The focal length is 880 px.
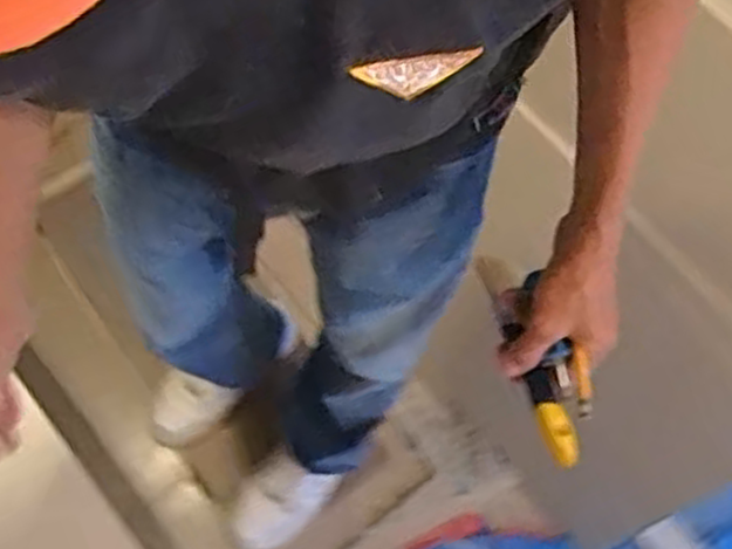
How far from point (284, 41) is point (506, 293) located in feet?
1.469

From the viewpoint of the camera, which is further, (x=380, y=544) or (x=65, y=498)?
(x=380, y=544)

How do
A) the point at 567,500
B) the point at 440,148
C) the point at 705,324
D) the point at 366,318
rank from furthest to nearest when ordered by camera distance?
1. the point at 567,500
2. the point at 705,324
3. the point at 366,318
4. the point at 440,148

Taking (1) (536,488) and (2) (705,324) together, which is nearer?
(2) (705,324)

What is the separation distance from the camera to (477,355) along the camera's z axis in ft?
6.011

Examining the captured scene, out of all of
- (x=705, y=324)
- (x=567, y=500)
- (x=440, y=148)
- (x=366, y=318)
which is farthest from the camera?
(x=567, y=500)

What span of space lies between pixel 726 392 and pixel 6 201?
0.980 meters

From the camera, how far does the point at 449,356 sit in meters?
1.835

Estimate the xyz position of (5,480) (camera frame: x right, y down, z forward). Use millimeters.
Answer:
(-356, 203, 874)

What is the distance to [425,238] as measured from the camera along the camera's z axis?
704mm

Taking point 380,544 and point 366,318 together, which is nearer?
point 366,318

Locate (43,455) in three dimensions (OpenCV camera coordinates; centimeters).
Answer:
(-32.1, 18.0, 88.3)

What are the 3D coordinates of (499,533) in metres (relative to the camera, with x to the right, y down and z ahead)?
(0.263, 0.508, 1.769)

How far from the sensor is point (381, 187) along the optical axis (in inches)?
24.48

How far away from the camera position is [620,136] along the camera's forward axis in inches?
21.25

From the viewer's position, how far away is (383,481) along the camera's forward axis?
1.797 metres

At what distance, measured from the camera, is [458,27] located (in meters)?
0.270

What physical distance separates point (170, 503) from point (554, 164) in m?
1.026

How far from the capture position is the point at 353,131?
0.366 meters

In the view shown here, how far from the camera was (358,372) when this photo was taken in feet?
3.135

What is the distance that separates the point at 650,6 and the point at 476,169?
21.5cm

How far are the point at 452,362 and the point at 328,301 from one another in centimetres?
100.8

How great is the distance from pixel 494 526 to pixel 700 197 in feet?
2.791
